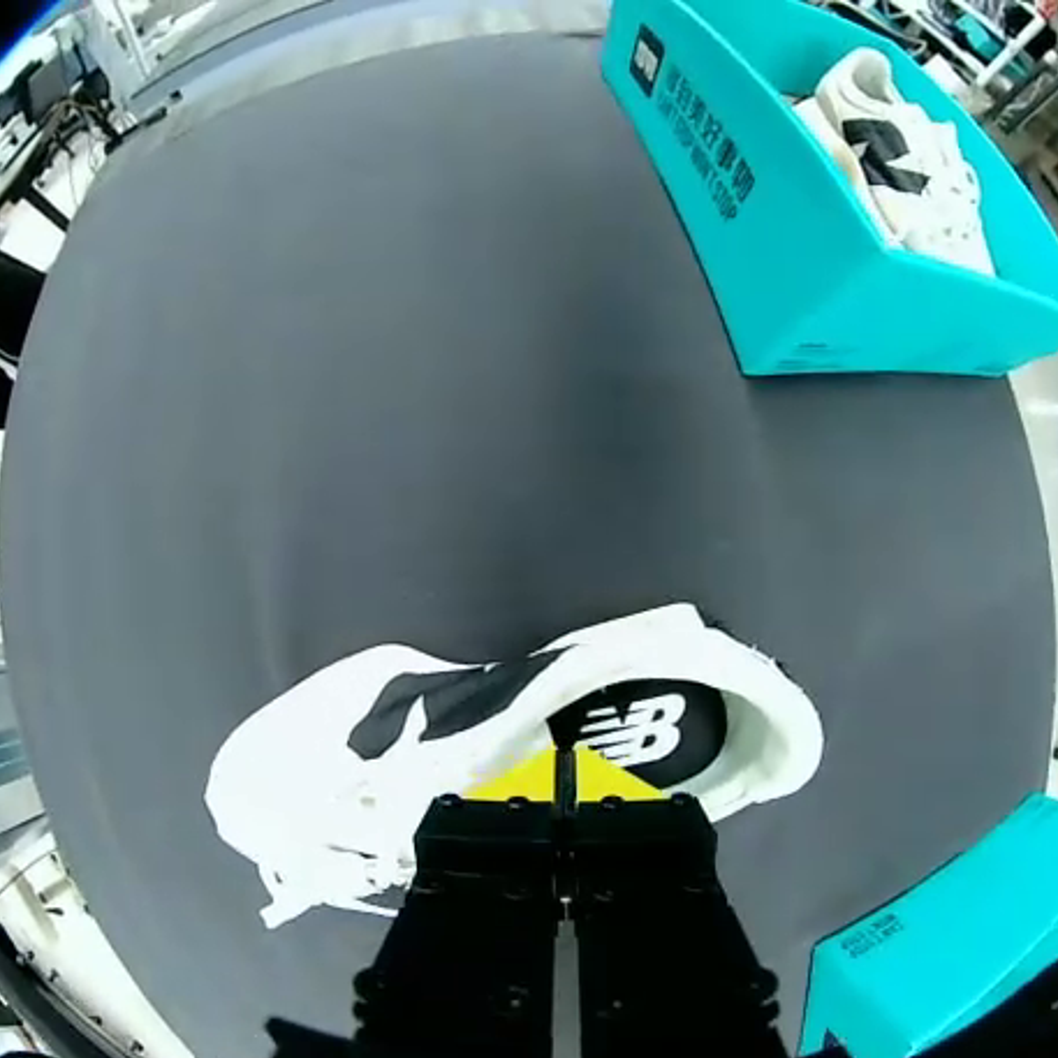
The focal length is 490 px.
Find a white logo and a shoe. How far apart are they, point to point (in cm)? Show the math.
White logo: at (637, 739), depth: about 20.6 cm
Shoe: at (325, 781), depth: about 17.4 cm
Gap in the image plane: about 13.5 cm
Depth gap = 20.6 - 17.4 = 3.2 cm
Total distance = sqrt(gap in the image plane^2 + depth gap^2) = sqrt(13.5^2 + 3.2^2) = 13.9 cm
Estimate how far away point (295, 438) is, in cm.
24.0
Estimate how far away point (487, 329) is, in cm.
25.2
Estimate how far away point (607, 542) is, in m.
0.252
